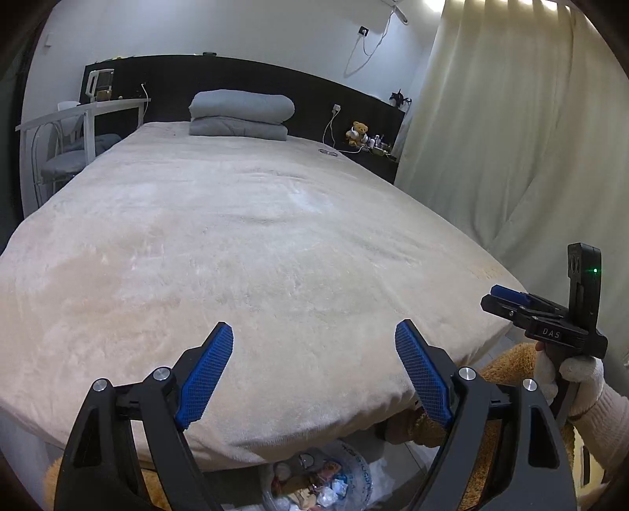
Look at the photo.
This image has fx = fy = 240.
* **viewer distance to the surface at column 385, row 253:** 0.53 meters
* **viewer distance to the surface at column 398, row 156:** 2.13 meters
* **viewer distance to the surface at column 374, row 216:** 0.69 meters
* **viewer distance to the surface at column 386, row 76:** 1.81 meters
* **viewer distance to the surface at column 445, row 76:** 1.39 meters
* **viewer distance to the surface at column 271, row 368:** 0.24 meters
